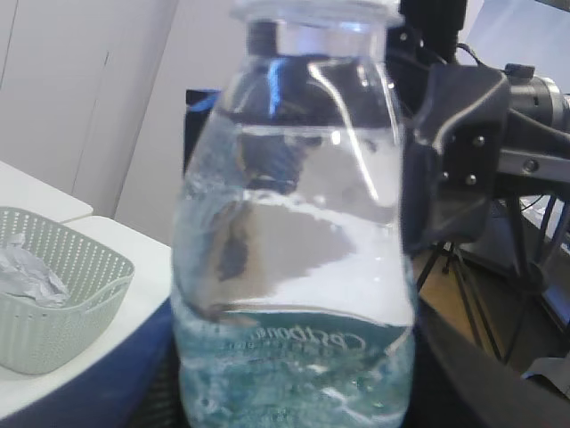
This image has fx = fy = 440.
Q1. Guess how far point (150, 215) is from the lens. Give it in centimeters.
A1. 194.4 centimeters

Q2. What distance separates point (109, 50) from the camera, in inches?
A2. 60.4 inches

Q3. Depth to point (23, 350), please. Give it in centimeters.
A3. 43.3 centimeters

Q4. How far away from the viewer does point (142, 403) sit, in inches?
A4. 2.8 inches

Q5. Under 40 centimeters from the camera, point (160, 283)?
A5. no

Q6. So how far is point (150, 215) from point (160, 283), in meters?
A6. 1.330 meters

